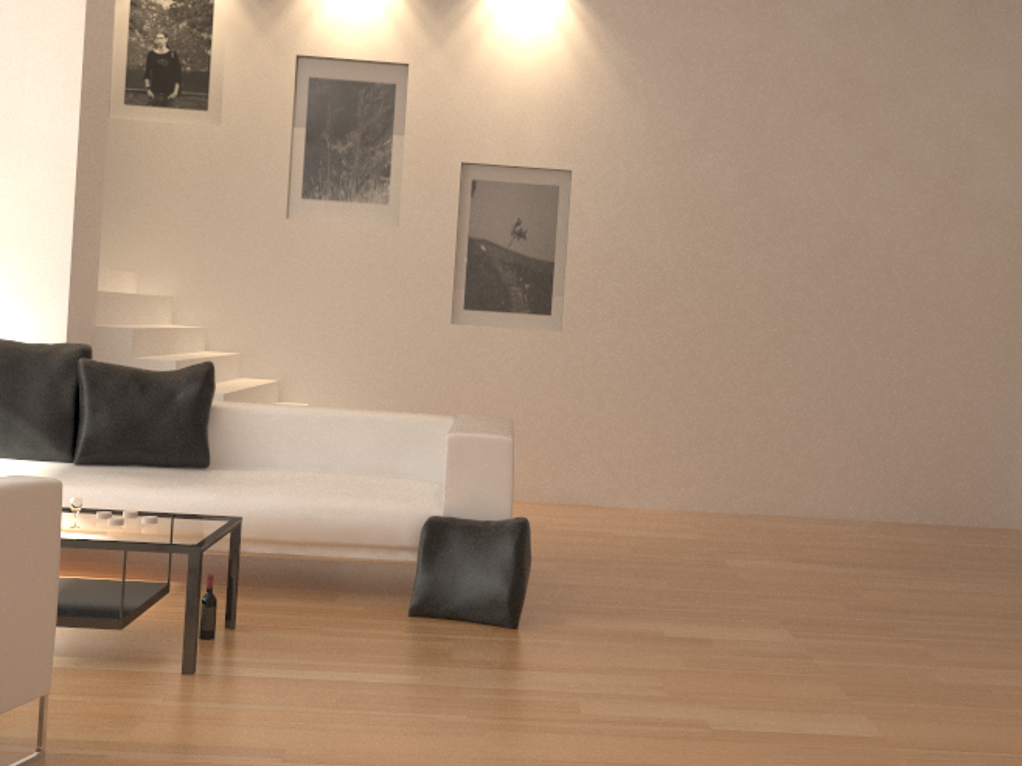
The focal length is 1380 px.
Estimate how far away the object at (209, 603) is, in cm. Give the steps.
Edge pixels: (210, 574), (206, 640)
Actual size ≈ 24.1 cm
Apparent size = √((210 - 206)² + (640 - 574)²) = 66 px
Depth = focal length · actual size / apparent size = 1380 · 24.1 / 66 = 503.9 cm
